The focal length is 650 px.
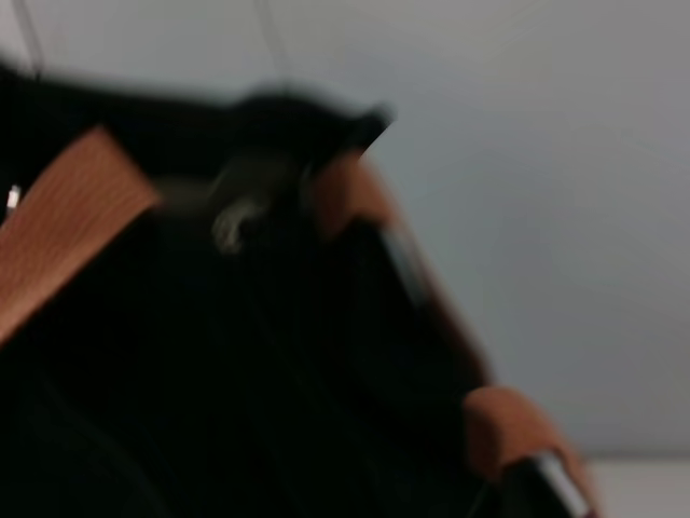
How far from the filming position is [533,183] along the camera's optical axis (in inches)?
18.94

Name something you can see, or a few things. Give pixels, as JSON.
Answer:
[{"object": "orange handle", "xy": [59, 233]}]

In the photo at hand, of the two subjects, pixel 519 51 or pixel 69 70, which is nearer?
pixel 519 51

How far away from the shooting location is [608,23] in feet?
1.429

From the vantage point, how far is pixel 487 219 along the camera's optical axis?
506mm

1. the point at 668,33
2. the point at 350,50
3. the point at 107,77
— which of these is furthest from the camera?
the point at 107,77

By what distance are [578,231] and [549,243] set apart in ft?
0.075

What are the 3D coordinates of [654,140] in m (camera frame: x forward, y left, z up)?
(0.433, -0.199, 0.079)

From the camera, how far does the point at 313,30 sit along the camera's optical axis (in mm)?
567

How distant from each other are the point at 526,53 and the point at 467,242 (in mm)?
146

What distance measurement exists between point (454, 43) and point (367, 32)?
3.14 inches

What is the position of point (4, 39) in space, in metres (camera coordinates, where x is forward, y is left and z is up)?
(0.794, 0.419, 0.267)

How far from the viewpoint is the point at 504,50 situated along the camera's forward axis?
1.564ft

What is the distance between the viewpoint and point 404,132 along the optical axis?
1.748ft

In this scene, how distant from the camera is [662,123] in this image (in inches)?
16.89

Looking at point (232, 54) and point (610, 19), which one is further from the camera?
point (232, 54)

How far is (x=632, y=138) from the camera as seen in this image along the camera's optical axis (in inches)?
17.29

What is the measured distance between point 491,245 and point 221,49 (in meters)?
0.325
